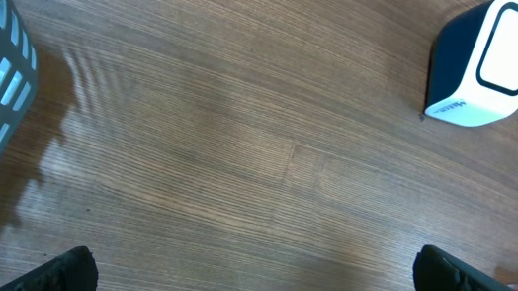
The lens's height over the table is three hundred five millimetres.
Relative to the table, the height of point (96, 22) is zero millimetres.
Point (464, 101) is fifty-three millimetres above the table.
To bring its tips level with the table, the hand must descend two hundred eleven millimetres.
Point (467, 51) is sixty-two millimetres above the table.
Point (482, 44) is seventy-three millimetres above the table.
